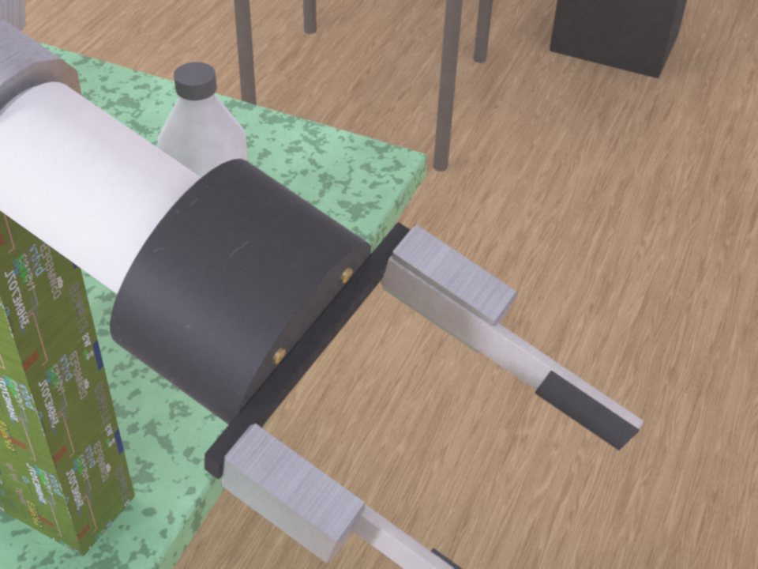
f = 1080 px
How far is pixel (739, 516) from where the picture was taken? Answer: The camera is separated from pixel (739, 516) by 151.1cm.
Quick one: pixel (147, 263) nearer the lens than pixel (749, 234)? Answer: Yes
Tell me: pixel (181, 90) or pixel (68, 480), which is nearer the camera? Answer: In the depth comparison of pixel (181, 90) and pixel (68, 480), the closer one is pixel (68, 480).
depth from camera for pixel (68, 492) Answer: Pixel (68, 492) is at a depth of 67.1cm.
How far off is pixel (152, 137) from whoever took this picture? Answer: The range from the camera to pixel (152, 137) is 104.0cm.
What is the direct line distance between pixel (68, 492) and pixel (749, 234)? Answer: The vector from pixel (68, 492) to pixel (749, 234) has a length of 154.0cm.
